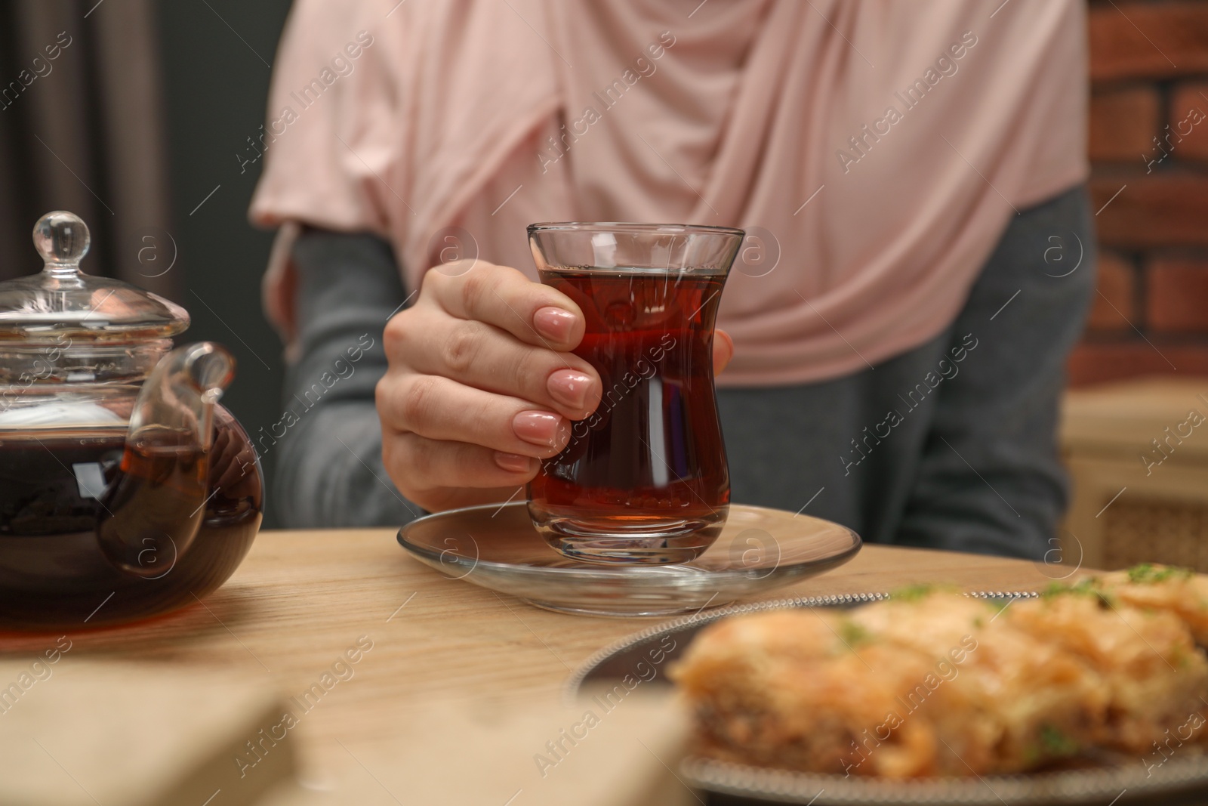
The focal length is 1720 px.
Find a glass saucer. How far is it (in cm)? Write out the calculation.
Pixel: (627, 588)
Edges: (399, 541), (852, 556)
Size in the image = sqrt((852 - 399)^2 + (556 - 541)^2) = 453 px
Real size ≈ 13.0 cm
Depth = focal length * real size / size in the image = 1720 * 13.0 / 453 = 49.4 cm
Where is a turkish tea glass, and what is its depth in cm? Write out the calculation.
Pixel: (646, 393)
Edges: (634, 562), (644, 223)
Size in the image = sqrt((644 - 634)^2 + (562 - 223)^2) = 339 px
Real size ≈ 9.9 cm
Depth = focal length * real size / size in the image = 1720 * 9.9 / 339 = 50.2 cm
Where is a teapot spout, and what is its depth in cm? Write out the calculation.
Pixel: (164, 463)
Edges: (133, 572), (201, 342)
Size in the image = sqrt((201 - 133)^2 + (572 - 342)^2) = 240 px
Real size ≈ 6.2 cm
Depth = focal length * real size / size in the image = 1720 * 6.2 / 240 = 44.4 cm
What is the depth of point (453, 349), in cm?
54.6
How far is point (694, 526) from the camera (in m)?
0.49
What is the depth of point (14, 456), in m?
0.45
